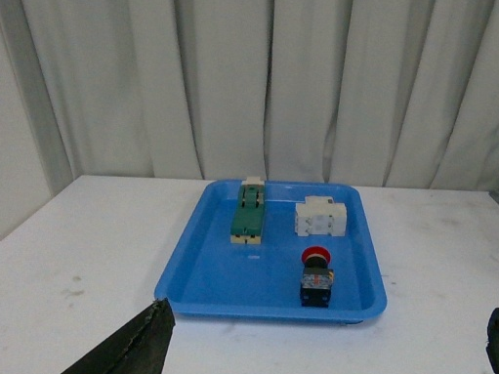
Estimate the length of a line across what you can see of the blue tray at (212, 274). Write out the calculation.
True size ~ 26.2 cm
Edges: (177, 245), (375, 256)
Size in pixels = sqrt((375 - 177)**2 + (256 - 245)**2) = 198 px
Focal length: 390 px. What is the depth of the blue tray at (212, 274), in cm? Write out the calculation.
Depth = focal length * true size / size in pixels = 390 * 26.2 / 198 = 51.6 cm
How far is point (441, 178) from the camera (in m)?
0.721
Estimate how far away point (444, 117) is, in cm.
66.0
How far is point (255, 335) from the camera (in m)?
0.430
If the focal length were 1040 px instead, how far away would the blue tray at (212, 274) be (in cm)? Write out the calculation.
Depth = focal length * true size / size in pixels = 1040 * 26.2 / 198 = 137.6 cm
